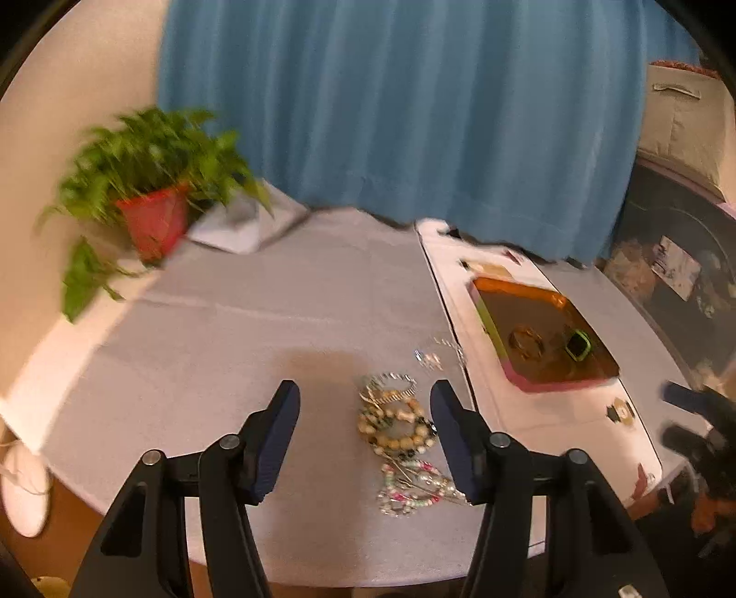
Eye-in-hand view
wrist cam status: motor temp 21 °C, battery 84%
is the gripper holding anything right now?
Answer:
No, nothing held
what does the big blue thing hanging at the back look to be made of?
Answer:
Fabric
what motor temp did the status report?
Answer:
The motor temp was 21 °C.
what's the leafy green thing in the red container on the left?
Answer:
It's a potted plant.
Between the potted plant at pixel (151, 184) and the orange-rimmed tray at pixel (520, 290), what's closest to the camera?
Answer:
The potted plant
Compute the depth of the blue curtain at pixel (415, 115) in camera coordinates.
Answer:
48.9 centimetres
